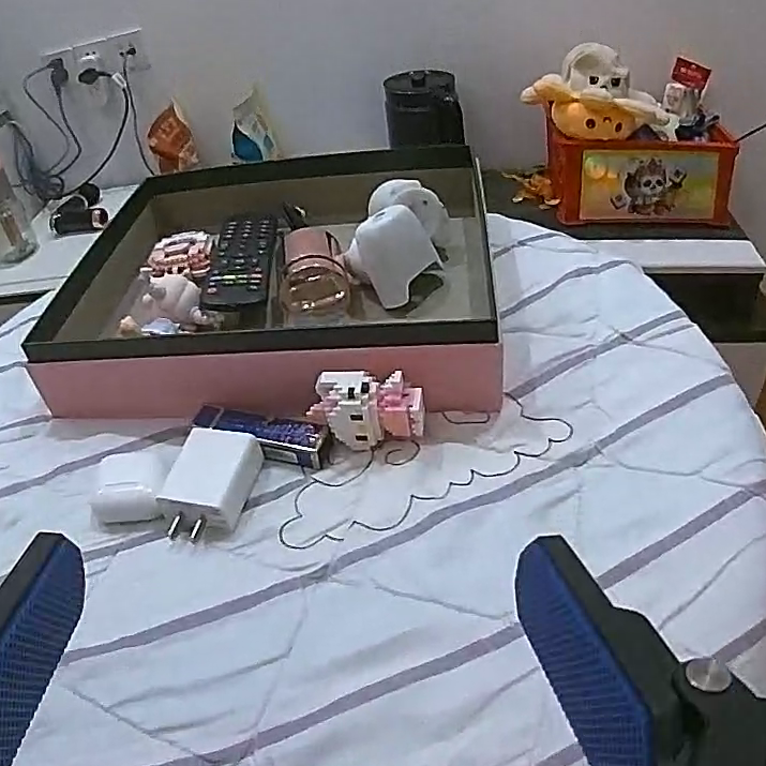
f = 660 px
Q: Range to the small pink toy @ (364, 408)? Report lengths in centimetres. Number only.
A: 32.2
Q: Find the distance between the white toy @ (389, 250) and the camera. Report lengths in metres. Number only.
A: 0.406
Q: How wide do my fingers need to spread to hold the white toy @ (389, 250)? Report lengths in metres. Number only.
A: 0.052
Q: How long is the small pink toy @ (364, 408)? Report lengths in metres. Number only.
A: 0.060
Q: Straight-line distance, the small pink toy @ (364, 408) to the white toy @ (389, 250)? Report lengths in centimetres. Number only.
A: 12.8
